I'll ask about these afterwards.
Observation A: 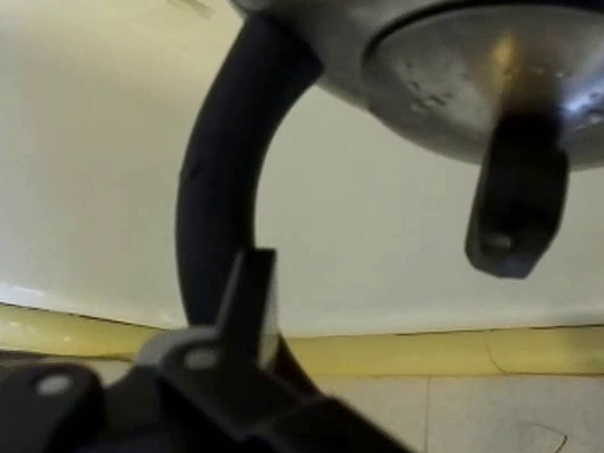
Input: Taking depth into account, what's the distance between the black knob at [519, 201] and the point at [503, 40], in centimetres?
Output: ~3.2 cm
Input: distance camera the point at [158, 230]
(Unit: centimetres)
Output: ~48.8 cm
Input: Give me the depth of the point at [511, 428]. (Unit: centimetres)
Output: ~39.8 cm
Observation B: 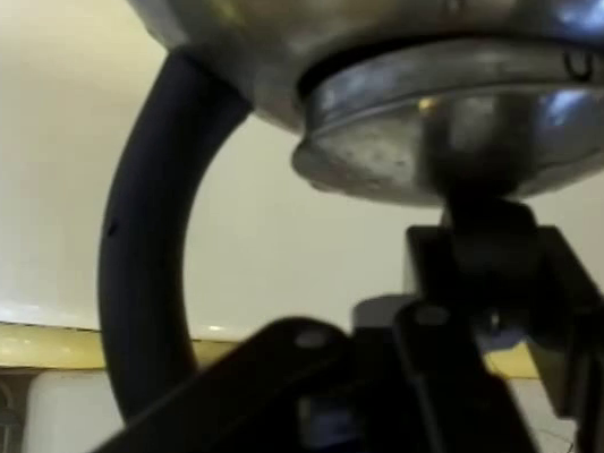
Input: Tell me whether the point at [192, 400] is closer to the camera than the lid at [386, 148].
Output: Yes
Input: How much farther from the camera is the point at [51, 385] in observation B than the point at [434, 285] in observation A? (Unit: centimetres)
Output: 9.2 cm
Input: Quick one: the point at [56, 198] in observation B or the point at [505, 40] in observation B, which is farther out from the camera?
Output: The point at [56, 198] in observation B
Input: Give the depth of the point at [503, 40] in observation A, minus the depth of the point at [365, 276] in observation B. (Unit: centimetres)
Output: -25.8 cm
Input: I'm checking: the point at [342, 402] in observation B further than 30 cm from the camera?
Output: No
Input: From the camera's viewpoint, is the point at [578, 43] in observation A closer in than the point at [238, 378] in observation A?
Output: No
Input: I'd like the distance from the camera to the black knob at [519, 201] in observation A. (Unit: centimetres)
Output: ~16.5 cm
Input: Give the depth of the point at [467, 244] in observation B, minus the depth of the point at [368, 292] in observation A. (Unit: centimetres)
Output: -27.1 cm
